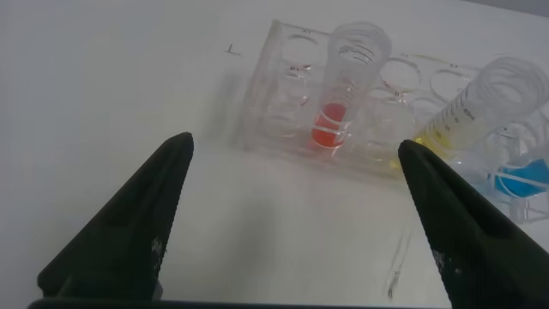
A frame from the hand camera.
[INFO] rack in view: true
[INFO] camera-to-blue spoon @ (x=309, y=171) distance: not visible
